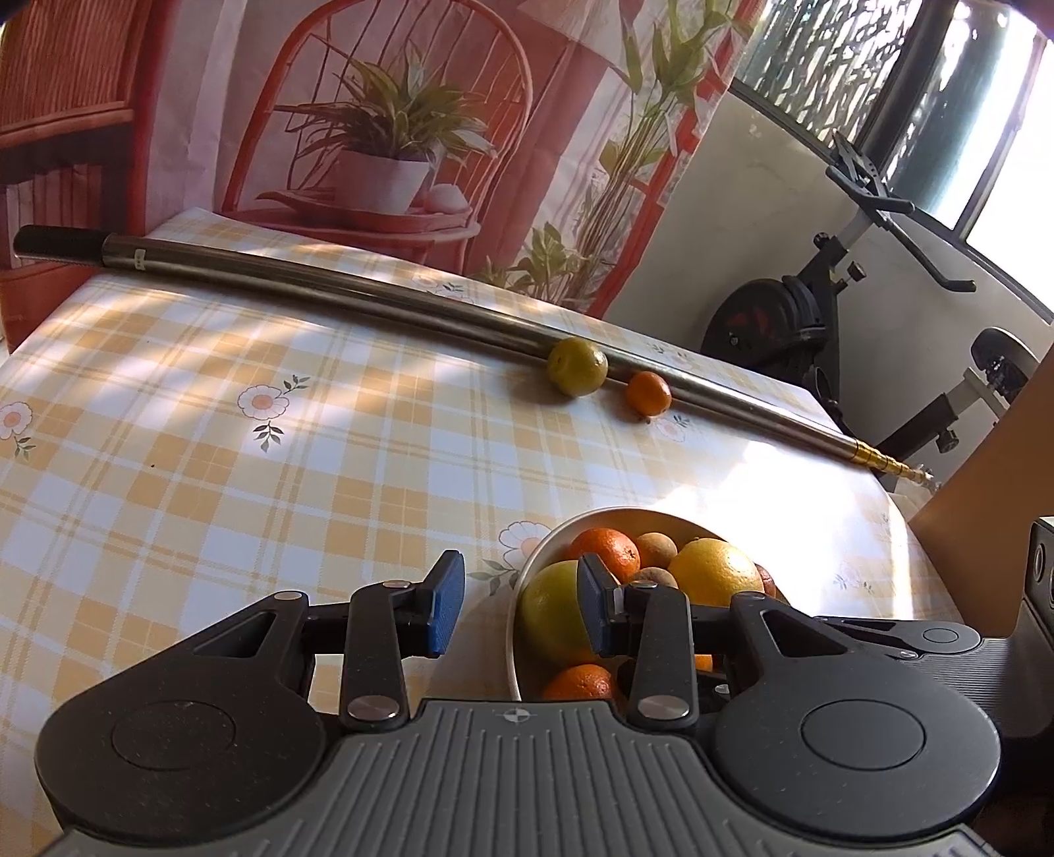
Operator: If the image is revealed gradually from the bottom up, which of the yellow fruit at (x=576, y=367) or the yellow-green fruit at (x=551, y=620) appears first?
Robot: the yellow-green fruit
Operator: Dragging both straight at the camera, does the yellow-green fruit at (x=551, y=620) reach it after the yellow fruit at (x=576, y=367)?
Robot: no
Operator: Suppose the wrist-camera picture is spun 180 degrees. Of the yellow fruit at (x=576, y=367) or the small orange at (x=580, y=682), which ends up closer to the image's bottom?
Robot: the yellow fruit
